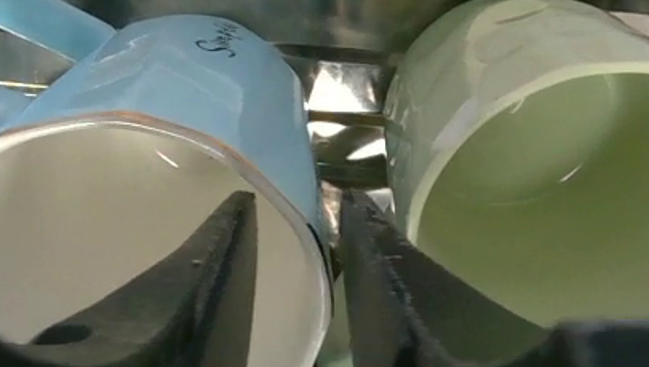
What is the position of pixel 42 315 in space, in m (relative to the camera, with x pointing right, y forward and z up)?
(-0.065, 0.161, -0.030)

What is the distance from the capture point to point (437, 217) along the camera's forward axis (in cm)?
23.2

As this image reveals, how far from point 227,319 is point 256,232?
4.5 centimetres

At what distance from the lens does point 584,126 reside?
0.233 metres

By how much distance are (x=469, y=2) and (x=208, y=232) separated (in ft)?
0.432

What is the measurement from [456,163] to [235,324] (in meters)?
0.145

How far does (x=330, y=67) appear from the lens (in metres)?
0.232

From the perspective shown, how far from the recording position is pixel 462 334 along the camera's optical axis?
7.5 centimetres

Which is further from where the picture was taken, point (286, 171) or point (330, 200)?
point (330, 200)

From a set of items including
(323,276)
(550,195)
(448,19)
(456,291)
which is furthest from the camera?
(550,195)

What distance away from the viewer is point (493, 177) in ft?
0.798

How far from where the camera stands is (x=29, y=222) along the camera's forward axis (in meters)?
0.160

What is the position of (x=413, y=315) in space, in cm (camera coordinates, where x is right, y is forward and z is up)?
(1.0, 8.1, -1.5)

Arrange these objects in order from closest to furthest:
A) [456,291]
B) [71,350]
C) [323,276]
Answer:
[71,350], [456,291], [323,276]

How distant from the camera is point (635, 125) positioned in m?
0.218

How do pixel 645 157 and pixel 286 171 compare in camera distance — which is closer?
pixel 286 171

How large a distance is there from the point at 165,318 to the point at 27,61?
0.590 ft

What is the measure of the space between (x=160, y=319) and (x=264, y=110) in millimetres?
79

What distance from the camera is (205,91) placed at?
0.459 ft

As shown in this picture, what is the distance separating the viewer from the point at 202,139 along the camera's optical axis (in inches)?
4.86

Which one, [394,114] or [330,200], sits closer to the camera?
[394,114]

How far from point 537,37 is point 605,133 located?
0.273 ft

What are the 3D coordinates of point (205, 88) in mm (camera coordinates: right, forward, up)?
(-25, 141, 20)
